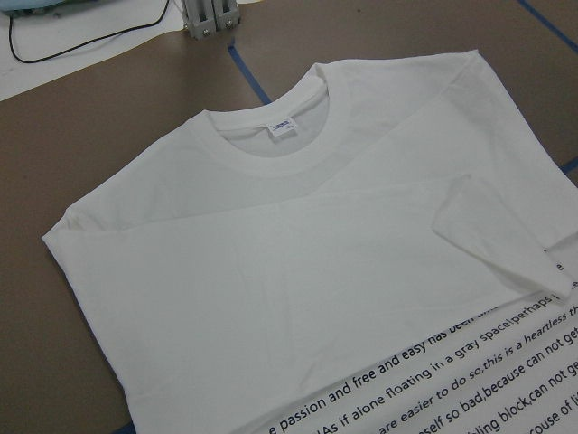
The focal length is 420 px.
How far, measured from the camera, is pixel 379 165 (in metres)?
0.464

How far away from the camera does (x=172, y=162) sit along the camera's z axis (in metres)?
0.460

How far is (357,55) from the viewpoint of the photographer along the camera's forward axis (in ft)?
1.749

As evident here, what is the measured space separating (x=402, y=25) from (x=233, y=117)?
26.4 cm

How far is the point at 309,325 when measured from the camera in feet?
1.270

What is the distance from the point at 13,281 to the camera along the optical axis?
1.318 feet

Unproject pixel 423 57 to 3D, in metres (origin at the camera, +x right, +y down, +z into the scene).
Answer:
(0.169, -0.206, 0.533)

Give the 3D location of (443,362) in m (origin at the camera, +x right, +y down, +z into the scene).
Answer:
(0.137, 0.127, 0.373)

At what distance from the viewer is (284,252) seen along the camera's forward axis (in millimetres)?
418

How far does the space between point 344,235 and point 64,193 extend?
29.7 centimetres

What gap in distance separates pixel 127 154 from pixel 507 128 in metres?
0.434

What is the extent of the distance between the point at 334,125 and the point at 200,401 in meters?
0.321

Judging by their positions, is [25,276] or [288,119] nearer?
[25,276]

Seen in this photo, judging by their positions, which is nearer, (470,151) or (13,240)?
(13,240)

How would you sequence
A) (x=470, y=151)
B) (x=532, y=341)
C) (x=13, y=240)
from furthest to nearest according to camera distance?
(x=470, y=151) > (x=13, y=240) > (x=532, y=341)

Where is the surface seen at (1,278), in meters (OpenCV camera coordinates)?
(-0.277, 0.057, 0.403)

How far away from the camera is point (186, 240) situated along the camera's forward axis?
16.59 inches

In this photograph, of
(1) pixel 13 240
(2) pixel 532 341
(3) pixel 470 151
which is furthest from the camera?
(3) pixel 470 151

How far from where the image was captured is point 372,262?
1.361ft

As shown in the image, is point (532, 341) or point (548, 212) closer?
point (532, 341)

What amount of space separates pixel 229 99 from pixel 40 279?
279 millimetres

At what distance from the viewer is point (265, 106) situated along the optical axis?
0.496 meters
